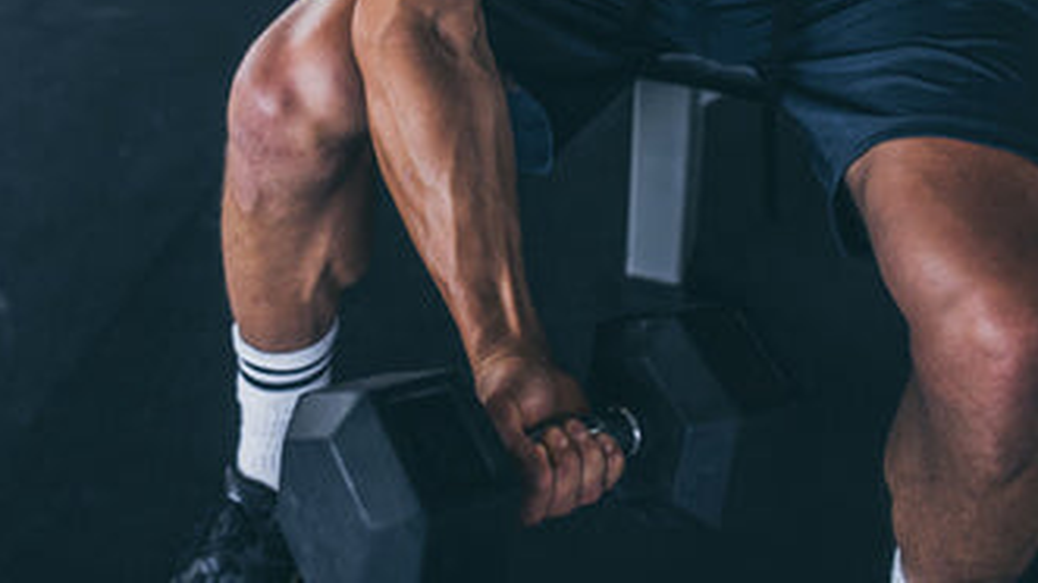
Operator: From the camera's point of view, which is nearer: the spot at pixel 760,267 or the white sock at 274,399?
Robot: the white sock at 274,399
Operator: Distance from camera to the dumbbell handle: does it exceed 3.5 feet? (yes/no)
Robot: yes
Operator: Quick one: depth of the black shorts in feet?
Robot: approximately 5.0 feet
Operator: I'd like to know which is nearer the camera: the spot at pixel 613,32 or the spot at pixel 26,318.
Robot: the spot at pixel 613,32
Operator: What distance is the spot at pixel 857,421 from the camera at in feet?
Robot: approximately 5.8 feet
